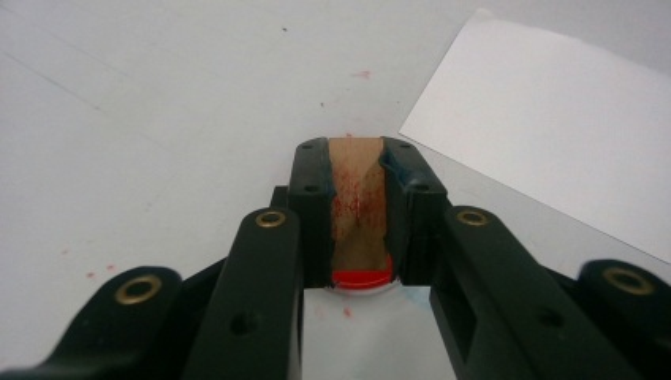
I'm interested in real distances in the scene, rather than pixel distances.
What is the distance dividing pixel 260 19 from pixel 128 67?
10.0 cm

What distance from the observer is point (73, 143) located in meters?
0.23

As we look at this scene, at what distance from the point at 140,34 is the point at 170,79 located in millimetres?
53

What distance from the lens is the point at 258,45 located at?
0.773ft

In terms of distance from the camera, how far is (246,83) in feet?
0.74

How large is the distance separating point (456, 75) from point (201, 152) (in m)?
0.16

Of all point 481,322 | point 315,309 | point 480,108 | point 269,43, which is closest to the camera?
point 481,322

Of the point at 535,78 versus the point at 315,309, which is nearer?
the point at 315,309

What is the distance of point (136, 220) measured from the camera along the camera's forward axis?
0.663 ft

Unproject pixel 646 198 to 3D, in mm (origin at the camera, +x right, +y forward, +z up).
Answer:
(158, 173, -4)

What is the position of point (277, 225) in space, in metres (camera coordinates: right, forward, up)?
(-0.013, 0.076, -0.008)

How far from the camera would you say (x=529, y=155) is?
0.19 m

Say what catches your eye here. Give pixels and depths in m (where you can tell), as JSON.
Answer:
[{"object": "red dish", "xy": [361, 279]}, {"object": "small wooden block", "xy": [356, 197], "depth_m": 0.104}]

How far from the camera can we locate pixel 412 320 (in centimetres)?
16.8

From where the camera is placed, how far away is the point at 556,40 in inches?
8.16

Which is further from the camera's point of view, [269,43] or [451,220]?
[269,43]

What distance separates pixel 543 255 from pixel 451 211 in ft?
0.40

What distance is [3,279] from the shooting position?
0.652 ft
